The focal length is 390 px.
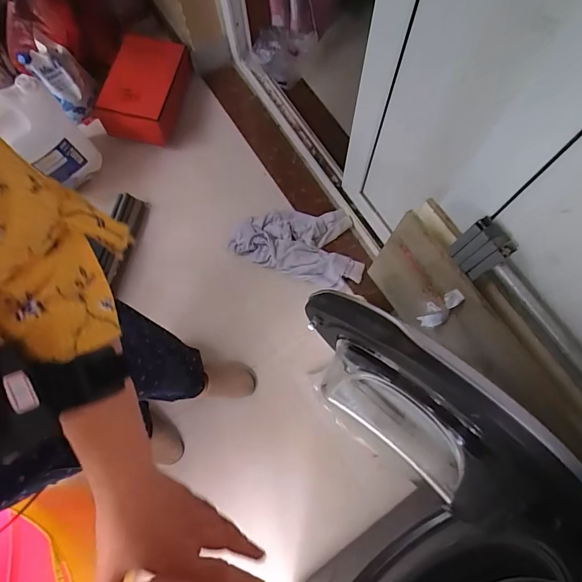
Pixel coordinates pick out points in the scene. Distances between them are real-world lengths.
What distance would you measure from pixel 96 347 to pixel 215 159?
123.3 centimetres

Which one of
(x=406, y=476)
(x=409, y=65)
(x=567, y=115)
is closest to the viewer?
(x=567, y=115)

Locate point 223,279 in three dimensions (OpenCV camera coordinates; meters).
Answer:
(-0.230, -0.038, 1.331)

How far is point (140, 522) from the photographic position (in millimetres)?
312

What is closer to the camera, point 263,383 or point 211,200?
point 263,383

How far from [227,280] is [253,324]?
17.2cm

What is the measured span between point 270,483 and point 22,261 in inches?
41.60

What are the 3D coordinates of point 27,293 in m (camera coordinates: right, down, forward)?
(-0.178, 0.002, 0.265)

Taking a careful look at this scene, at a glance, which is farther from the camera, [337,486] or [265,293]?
[265,293]

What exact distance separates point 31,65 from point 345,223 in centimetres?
111.2

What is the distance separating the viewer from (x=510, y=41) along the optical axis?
74.5 cm

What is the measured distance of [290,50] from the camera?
1.59m

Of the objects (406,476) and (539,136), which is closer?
(539,136)

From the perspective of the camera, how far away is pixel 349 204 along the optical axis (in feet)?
4.34

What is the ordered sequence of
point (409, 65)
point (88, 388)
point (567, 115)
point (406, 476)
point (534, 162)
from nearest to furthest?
point (88, 388) → point (567, 115) → point (534, 162) → point (409, 65) → point (406, 476)

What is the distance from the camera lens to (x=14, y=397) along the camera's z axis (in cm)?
25.1

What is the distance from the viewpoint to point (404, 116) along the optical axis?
923 mm

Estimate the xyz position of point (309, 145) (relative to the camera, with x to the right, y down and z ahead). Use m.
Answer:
(0.064, -0.505, 1.361)

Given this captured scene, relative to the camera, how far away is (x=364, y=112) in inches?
35.85

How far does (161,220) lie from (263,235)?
648 mm

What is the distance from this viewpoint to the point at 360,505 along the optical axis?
3.554 feet

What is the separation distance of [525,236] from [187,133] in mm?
1144

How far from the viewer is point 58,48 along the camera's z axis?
1.29 meters
